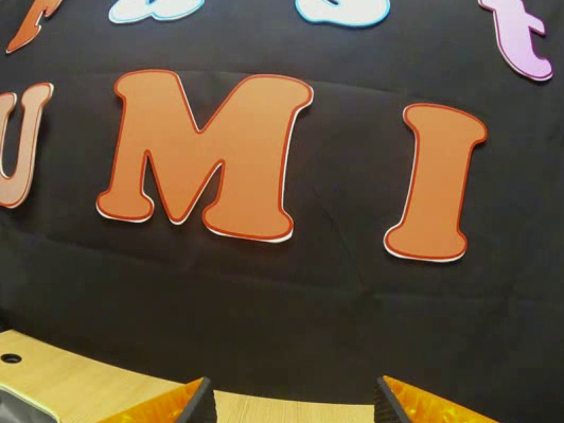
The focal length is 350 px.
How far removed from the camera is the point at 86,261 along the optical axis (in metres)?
0.558

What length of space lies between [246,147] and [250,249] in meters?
0.185

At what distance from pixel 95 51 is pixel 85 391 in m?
0.758

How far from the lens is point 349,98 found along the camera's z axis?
1.732 feet

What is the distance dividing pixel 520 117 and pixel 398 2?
0.349 metres

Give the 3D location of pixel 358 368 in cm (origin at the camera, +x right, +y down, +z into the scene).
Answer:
(14.1, 32.7, 55.2)

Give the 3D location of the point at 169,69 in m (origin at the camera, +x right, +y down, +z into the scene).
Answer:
(-0.203, -0.292, 0.539)

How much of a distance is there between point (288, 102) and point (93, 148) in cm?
36.2

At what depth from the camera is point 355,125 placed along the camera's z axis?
1.734ft

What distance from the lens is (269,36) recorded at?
1.745 ft

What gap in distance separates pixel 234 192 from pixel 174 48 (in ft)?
1.098

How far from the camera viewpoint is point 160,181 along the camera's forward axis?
0.537m

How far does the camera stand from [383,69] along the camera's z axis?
1.725 ft

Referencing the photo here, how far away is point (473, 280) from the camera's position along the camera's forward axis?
0.531 meters

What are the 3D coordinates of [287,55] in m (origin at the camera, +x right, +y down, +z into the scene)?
(0.008, -0.307, 0.531)

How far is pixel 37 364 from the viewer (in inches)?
20.00

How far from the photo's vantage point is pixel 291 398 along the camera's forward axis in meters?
0.568

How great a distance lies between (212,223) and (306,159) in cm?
18.9
